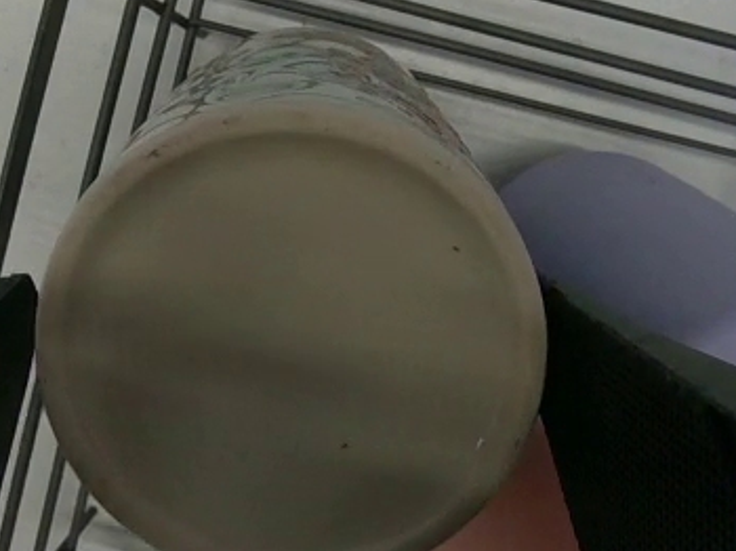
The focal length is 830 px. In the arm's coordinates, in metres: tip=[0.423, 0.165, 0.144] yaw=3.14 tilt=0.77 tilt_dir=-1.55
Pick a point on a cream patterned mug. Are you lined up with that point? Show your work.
Cream patterned mug: at (295, 358)
Going straight down, the gripper lands at: (271, 259)
Error right in the picture ≈ 0.005 m
Error up in the picture ≈ -0.008 m
Picture right, in the arm's axes = (cos(yaw), sin(yaw)) = (cos(3.14), sin(3.14)) = (-1.000, 0.002)
Picture up, in the arm's axes = (-sin(yaw), cos(yaw)) = (-0.002, -1.000)
Move = error right × picture right + error up × picture up = 0.005 × (-1.000, 0.002) + (-0.008) × (-0.002, -1.000) = (-0.005, 0.008) m
New position = tip + move = (0.423, 0.165) + (-0.005, 0.008) = (0.418, 0.173) m
Length of the move = √((-0.005)² + 0.008²) = 0.009 m
Lined up (within 0.02 m)? 0.009 < 0.02, so yes
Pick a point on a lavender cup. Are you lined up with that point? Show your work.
Lavender cup: at (705, 274)
Going straight down, the gripper lands at: (271, 259)
Error right in the picture ≈ 0.085 m
Error up in the picture ≈ -0.006 m
Picture right, in the arm's axes = (cos(yaw), sin(yaw)) = (cos(3.14), sin(3.14)) = (-1.000, 0.002)
Picture up, in the arm's axes = (-sin(yaw), cos(yaw)) = (-0.002, -1.000)
Move = error right × picture right + error up × picture up = 0.085 × (-1.000, 0.002) + (-0.006) × (-0.002, -1.000) = (-0.085, 0.006) m
New position = tip + move = (0.423, 0.165) + (-0.085, 0.006) = (0.338, 0.171) m
Length of the move = √((-0.085)² + 0.006²) = 0.085 m
Lined up (within 0.02 m)? 0.085 ≥ 0.02, so no
